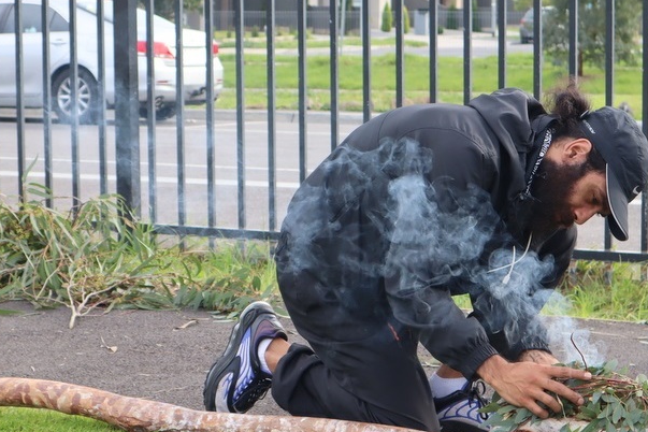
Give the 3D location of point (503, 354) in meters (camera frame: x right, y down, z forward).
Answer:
(0.62, 0.47, 7.91)

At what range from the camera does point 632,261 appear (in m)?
11.7

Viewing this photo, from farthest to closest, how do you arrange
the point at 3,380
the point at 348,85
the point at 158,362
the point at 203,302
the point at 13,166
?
1. the point at 348,85
2. the point at 13,166
3. the point at 203,302
4. the point at 158,362
5. the point at 3,380

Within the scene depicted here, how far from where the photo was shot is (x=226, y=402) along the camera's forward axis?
8077 mm

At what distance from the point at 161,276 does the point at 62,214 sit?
744 mm

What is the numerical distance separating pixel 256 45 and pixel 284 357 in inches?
2121

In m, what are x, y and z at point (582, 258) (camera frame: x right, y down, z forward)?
(1.33, 0.22, 11.86)

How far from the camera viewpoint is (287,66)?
158ft

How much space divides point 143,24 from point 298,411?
16246 millimetres

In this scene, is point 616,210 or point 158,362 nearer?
point 616,210

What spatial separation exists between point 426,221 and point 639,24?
26086mm

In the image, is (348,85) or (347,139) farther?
(348,85)

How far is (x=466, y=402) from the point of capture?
26.5 ft

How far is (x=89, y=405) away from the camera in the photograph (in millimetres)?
7575

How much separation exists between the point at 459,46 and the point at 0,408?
56.7 m

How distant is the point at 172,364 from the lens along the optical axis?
9.51 meters

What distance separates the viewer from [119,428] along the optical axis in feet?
24.9

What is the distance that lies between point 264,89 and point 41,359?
3108 cm

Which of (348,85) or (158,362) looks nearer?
(158,362)

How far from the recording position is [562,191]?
269 inches

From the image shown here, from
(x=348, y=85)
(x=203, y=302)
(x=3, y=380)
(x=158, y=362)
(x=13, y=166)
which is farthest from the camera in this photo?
(x=348, y=85)

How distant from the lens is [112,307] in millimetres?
11107

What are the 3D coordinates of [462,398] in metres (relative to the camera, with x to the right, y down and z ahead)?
(0.49, 0.64, 8.11)
